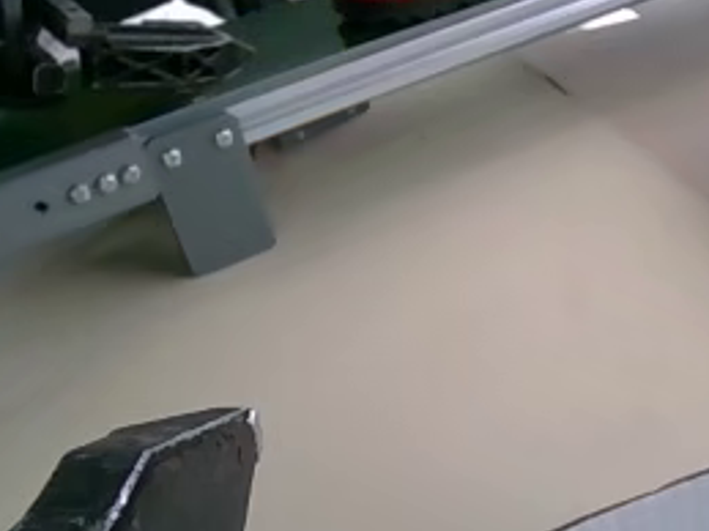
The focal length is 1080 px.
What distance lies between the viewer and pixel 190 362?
41.7 centimetres

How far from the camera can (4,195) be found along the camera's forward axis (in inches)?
16.57

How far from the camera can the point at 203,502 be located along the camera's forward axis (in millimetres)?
89

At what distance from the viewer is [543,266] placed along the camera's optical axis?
42.7 cm

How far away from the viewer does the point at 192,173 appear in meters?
0.450

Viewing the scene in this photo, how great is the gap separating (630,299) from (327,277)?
125 millimetres

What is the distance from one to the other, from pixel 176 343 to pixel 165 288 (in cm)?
4.5

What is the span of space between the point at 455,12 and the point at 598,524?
0.327 metres

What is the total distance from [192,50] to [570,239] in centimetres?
17.3

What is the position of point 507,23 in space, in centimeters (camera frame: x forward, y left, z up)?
(48.0, -6.8, 10.5)

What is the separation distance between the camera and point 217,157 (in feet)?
1.486

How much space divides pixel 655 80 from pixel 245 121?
22.8cm

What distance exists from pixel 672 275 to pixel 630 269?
0.016 m

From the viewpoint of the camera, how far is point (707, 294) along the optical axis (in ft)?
1.284

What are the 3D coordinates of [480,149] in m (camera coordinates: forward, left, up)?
(0.528, -0.061, 0.055)

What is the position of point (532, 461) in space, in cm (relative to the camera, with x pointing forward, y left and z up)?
(32.8, -5.5, -6.0)

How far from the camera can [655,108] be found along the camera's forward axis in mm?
537

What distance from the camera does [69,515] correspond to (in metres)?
0.073
